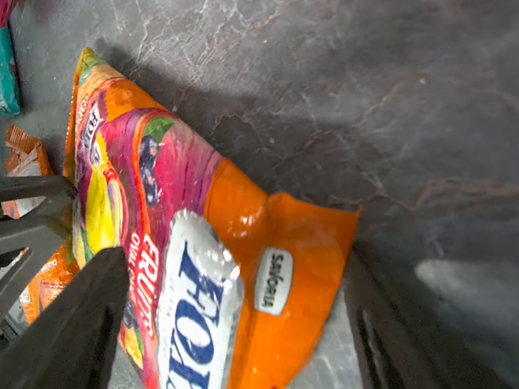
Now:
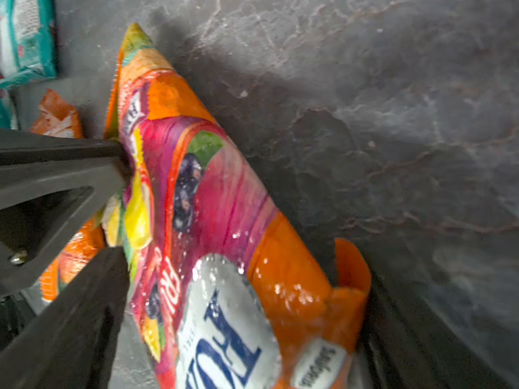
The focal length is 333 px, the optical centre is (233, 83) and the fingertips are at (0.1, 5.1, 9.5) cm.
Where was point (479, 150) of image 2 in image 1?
[344, 134]
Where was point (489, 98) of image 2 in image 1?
[345, 90]
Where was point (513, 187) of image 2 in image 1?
[370, 163]
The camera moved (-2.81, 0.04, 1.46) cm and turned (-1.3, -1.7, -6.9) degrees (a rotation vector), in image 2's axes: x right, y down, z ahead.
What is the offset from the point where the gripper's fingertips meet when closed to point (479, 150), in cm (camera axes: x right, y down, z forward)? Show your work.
In image 1: (344, 134)
Lens distortion: small
Without the rotation = (344, 134) rotated by (1.3, 1.7, 6.9) degrees = (348, 140)
Parallax in x = 348 - 479 = -131 px
Pixels from centre = 348 - 233 = 115 px
Depth = (focal length × move right - pixels from centre × move ahead) / parallax = (333 × (-2.81) - 115 × 1.46) / (-131) = (-935.73 - 167.9) / (-131) = -1103.63 / (-131) = 8.4 cm
Right of the camera = (x - centre x) × depth / focal length = (479 - 233) × 8.4 / 333 = 6.2 cm
Down from the camera = (y - centre y) × depth / focal length = (150 - 83) × 8.4 / 333 = 1.7 cm
Offset = (right, down, depth) - fingertips = (6.2, 1.7, 8.4) - (0.1, 5.1, 9.5) = (6.1, -3.4, -1.1) cm
Between the fingers? no
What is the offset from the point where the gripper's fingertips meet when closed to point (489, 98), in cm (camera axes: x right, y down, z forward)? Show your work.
In image 1: (345, 90)
Lens distortion: small
Without the rotation = (345, 90) rotated by (1.3, 1.7, 6.9) degrees = (355, 97)
Parallax in x = 355 - 489 = -134 px
Pixels from centre = 355 - 233 = 122 px
Depth = (focal length × move right - pixels from centre × move ahead) / parallax = (333 × (-2.81) - 122 × 1.46) / (-134) = (-935.73 - 178.12) / (-134) = -1113.85 / (-134) = 8.3 cm
Right of the camera = (x - centre x) × depth / focal length = (489 - 233) × 8.3 / 333 = 6.4 cm
Down from the camera = (y - centre y) × depth / focal length = (98 - 83) × 8.3 / 333 = 0.4 cm
Offset = (right, down, depth) - fingertips = (6.4, 0.4, 8.3) - (0.1, 5.1, 9.5) = (6.3, -4.7, -1.2) cm
Between the fingers? no
